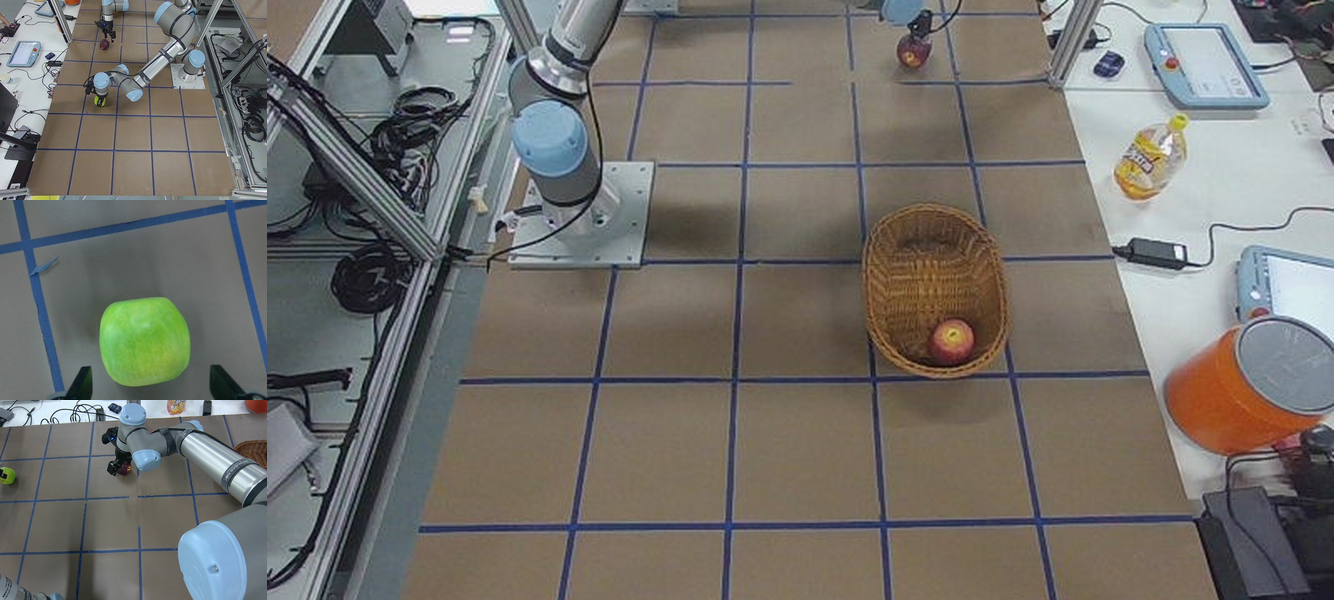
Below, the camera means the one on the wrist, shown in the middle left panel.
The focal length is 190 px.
Current distance from fingertips to the green apple seen at column 145, row 341?
(A) 24 mm
(B) 195 mm
(C) 48 mm
(D) 96 mm
(A) 24 mm

